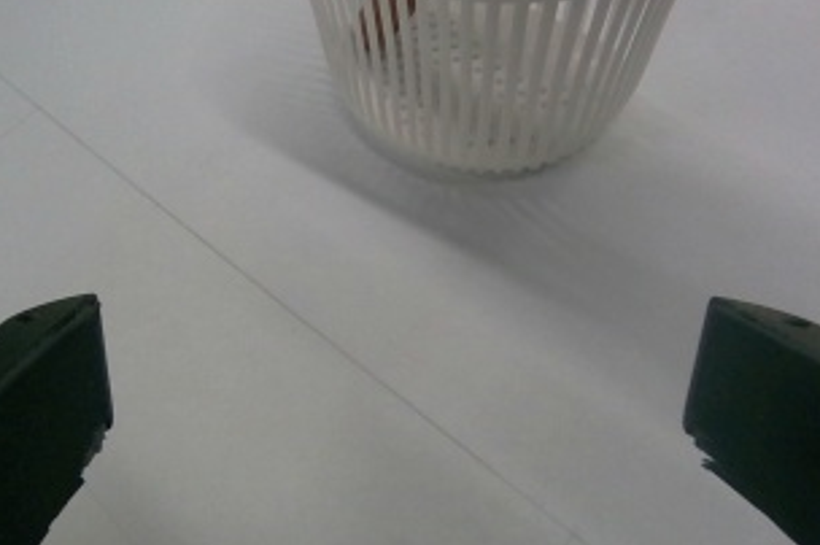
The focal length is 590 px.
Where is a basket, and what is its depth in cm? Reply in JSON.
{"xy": [492, 63], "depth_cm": 17.6}
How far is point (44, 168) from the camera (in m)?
0.278
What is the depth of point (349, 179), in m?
0.243
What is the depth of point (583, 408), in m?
0.185
